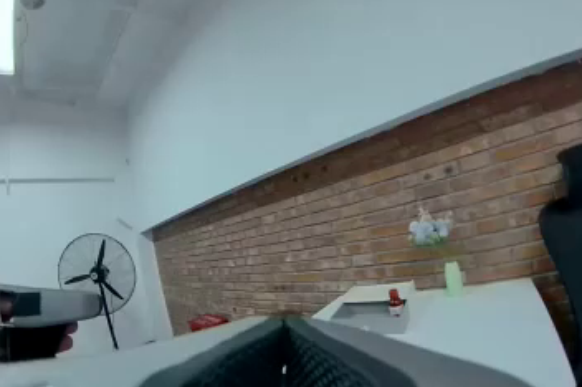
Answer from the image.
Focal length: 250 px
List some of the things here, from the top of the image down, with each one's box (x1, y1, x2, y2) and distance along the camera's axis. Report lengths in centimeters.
white flower: [408, 207, 453, 246], 77.4 cm
black standing fan: [58, 233, 136, 349], 203.3 cm
green vase: [445, 261, 463, 296], 74.5 cm
gray tray: [331, 301, 410, 334], 77.2 cm

